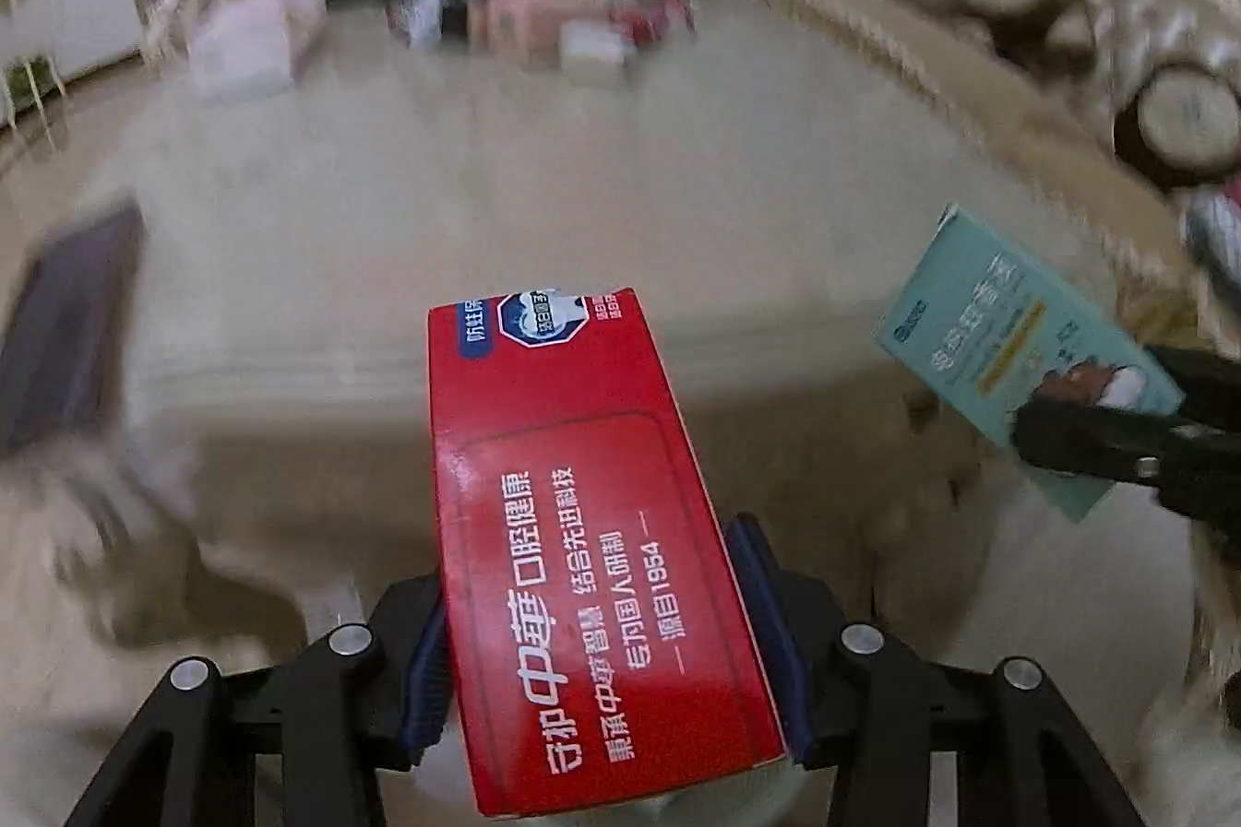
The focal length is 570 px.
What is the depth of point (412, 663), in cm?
7.6
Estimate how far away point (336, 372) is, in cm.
18.2
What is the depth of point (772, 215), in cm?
27.0
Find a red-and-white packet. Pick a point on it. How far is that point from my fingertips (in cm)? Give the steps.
Where the fingertips would meet: at (604, 546), depth: about 13.1 cm
Red-and-white packet: at (607, 674), depth: about 7.9 cm
Ahead = object depth - fingertip depth = 7.9 - 13.1 = -5.2 cm
Right of the fingertips: about 0.1 cm
Down from the fingertips: about 0.7 cm
Straight-line distance = sqrt(ahead^2 + right^2 + down^2) = sqrt((-5.2)^2 + 0.1^2 + 0.7^2) = 5.2 cm
